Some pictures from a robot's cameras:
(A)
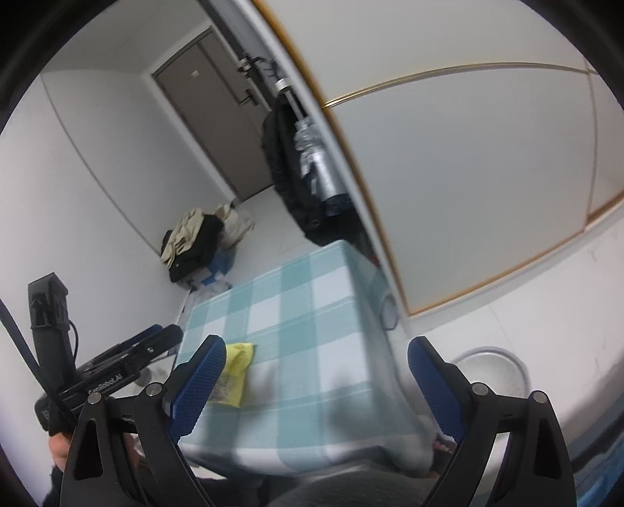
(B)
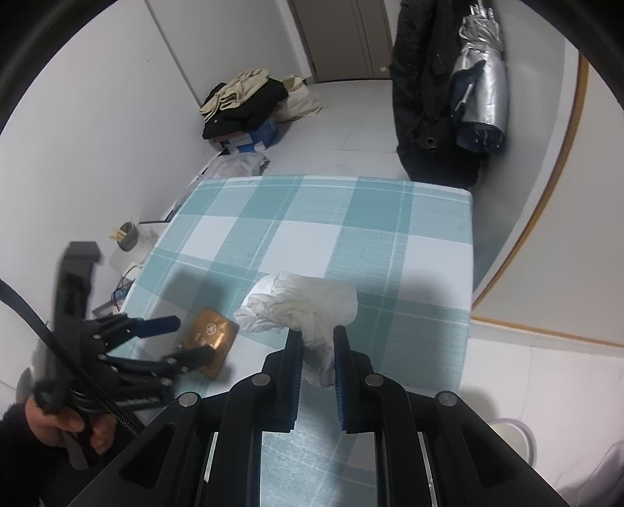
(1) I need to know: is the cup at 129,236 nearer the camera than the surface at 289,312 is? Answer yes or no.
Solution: no
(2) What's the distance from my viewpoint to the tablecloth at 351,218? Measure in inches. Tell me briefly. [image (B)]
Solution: Approximately 10.1in.
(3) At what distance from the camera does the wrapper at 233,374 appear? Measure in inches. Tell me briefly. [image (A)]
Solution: The wrapper at 233,374 sits about 13.9in away.
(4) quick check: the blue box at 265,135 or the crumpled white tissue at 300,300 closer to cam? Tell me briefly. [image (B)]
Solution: Looks like the crumpled white tissue.
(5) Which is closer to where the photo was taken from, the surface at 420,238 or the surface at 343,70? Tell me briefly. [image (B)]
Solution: That would be the surface at 420,238.
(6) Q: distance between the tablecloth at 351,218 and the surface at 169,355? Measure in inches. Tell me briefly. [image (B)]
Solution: I get 8.7in.
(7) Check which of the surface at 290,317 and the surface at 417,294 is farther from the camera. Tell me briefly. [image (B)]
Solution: The surface at 417,294, by depth.
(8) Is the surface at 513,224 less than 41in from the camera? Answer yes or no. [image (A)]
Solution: yes
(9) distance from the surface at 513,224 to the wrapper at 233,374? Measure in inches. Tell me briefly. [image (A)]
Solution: My estimate is 26.9in.
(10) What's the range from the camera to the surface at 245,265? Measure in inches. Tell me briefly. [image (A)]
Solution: 61.0in from the camera.
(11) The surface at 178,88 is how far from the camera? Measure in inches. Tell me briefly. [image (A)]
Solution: Roughly 66.1in from the viewpoint.
